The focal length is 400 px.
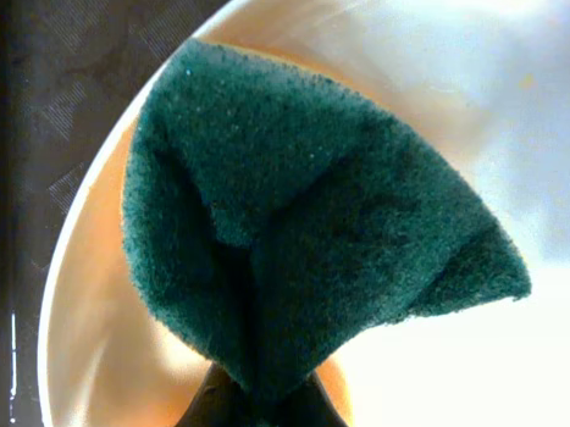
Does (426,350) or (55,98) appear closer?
(55,98)

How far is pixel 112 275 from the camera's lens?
9.1 centimetres

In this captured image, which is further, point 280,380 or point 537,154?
point 537,154

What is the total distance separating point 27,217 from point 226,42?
0.06 m

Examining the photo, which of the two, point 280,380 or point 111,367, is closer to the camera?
point 280,380

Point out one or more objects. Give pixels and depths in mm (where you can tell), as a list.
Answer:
- folded dark green scouring sponge (302, 227)
- plate (558, 239): 115 mm

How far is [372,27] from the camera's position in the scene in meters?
0.09

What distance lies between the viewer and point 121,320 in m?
0.10

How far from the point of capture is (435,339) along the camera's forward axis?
0.384 ft

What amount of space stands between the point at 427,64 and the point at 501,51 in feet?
0.06

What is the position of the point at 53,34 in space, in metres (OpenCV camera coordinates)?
(-0.046, -0.035, 0.075)

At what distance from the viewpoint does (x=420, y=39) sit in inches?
3.57

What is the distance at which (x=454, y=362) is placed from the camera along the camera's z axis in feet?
0.40

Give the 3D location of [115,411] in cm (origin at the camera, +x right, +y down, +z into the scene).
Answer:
(-4.4, 5.1, 9.9)

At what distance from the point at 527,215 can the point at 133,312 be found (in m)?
0.11

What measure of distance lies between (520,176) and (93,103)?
0.11 m

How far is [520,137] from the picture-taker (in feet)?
0.34

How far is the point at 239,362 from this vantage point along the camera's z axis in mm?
75
